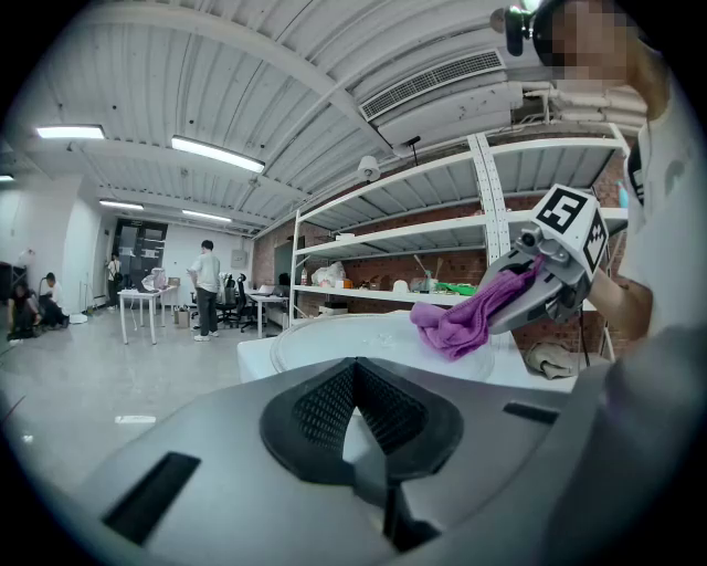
1. What distance separates the spot at (360,230) from the spot at (291,311)?
a) 2.2 ft
b) 1.1 ft
c) 0.5 ft
d) 4.5 ft
d
2. What distance separates the spot at (322,166) from the spot at (464,179)?
a) 32.8 ft
b) 7.2 ft
c) 15.4 ft
b
3. What distance separates the spot at (419,208) from the spot at (219,181)?
a) 12.0 ft
b) 18.3 ft
a
4. distance from camera to the spot at (419,208)?
a) 7.8 ft
b) 5.2 ft
c) 11.8 ft
b
